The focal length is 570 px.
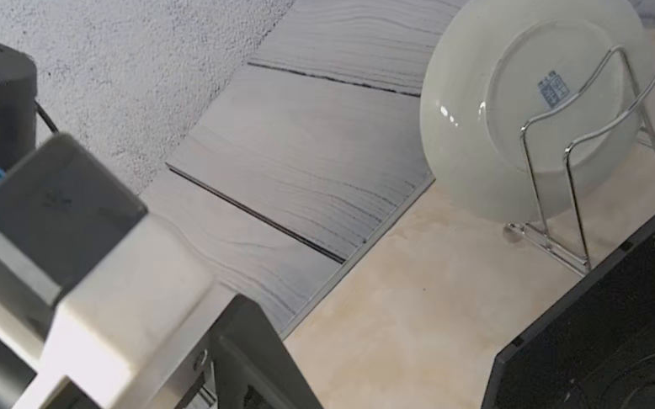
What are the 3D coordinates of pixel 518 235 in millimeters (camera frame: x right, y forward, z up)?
(170, 572, -33)

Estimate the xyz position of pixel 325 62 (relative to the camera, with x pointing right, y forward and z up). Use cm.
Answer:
(-0.9, 64.1, 13.0)

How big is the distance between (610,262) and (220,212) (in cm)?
36.9

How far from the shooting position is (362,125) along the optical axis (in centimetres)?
68.2

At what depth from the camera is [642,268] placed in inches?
16.38

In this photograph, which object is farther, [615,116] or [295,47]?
[295,47]

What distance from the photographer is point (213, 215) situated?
0.619 m

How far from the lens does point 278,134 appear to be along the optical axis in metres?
0.634

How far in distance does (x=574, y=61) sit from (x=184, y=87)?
1.075ft

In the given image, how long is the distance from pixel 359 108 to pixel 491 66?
0.226 m

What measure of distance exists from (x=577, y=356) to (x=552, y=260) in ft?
0.405

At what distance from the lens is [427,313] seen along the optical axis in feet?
1.858

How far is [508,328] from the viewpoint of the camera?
510 mm

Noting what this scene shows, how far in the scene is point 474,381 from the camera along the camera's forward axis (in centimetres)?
49.2

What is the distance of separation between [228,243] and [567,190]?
1.086 feet

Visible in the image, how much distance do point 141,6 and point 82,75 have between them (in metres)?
0.077

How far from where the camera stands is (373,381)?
544 mm

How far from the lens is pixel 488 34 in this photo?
46.7cm

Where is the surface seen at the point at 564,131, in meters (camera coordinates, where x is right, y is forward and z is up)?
(0.166, 0.471, 0.042)
